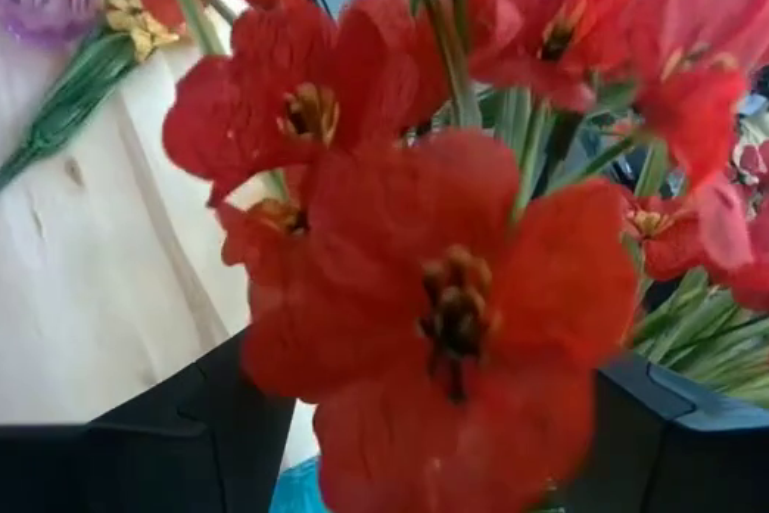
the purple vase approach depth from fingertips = 21.7 cm
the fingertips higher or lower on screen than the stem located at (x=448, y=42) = lower
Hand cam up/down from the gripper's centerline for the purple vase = up
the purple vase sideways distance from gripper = 20.4 cm to the left
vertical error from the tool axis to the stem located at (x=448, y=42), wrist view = 5.9 cm up
